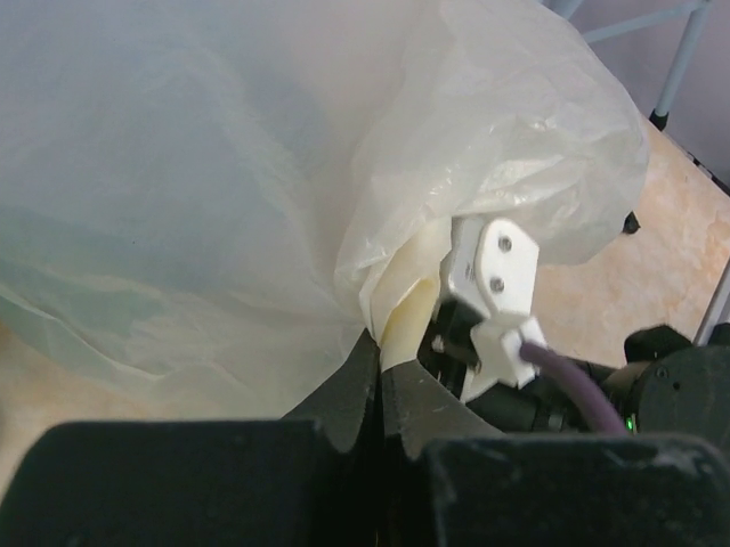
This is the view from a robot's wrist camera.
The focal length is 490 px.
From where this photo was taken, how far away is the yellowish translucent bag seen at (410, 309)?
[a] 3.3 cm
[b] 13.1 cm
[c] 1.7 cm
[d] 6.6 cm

b

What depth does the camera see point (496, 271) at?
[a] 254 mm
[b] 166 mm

b

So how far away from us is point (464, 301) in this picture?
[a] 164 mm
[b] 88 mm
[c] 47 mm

a

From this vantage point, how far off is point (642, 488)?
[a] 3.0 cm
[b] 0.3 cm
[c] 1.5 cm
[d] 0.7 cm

a

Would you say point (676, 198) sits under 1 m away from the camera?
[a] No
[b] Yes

b

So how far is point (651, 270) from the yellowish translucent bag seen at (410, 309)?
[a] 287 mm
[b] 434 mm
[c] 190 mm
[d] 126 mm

b

